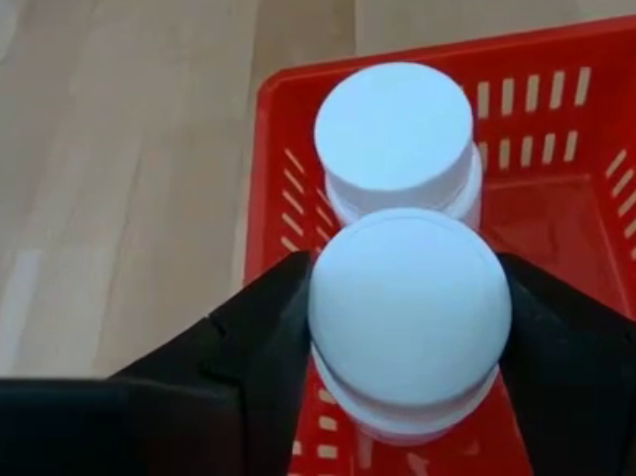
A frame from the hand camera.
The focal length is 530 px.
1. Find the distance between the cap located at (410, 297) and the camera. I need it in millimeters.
92 mm
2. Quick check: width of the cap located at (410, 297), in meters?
0.034 m
